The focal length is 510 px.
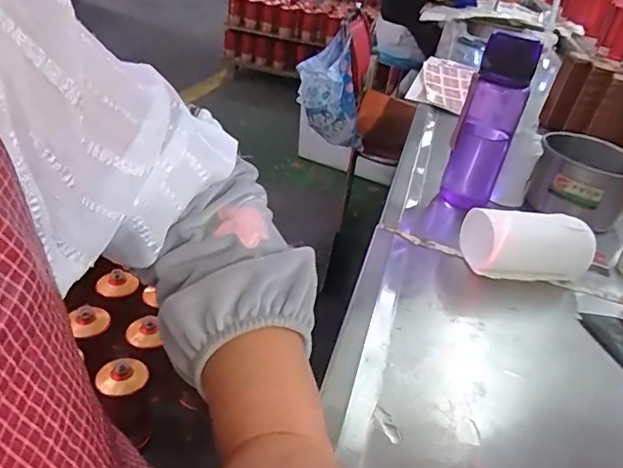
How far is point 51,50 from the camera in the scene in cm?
21.0

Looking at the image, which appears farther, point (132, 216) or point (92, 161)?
point (132, 216)

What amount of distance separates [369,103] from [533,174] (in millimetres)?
1082

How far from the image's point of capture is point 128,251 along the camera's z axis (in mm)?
310

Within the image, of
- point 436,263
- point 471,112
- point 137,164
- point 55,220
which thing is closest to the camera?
point 55,220

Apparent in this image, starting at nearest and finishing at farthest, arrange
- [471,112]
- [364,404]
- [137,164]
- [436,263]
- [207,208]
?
[137,164]
[207,208]
[364,404]
[436,263]
[471,112]

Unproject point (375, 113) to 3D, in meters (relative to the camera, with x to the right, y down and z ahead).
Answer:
(0.215, -0.404, 1.726)

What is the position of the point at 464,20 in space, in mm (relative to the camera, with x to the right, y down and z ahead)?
(624, -869, 2088)

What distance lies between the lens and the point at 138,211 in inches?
11.41

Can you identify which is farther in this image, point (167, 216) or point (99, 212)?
point (167, 216)

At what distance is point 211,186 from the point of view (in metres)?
0.323

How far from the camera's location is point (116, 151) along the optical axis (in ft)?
0.881

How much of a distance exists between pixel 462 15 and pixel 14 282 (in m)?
2.252

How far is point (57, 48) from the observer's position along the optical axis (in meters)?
0.211

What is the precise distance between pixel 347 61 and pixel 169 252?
1.208 m

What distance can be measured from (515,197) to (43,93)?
682 millimetres

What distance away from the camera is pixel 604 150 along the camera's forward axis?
0.760 m

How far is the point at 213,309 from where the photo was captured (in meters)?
0.280

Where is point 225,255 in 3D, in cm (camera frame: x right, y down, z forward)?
(-5.1, 1.3, 30.1)

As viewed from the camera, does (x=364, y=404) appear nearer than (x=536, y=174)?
Yes

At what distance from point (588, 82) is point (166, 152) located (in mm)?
981

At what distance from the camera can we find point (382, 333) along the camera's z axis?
18.10 inches

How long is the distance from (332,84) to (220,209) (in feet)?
3.749
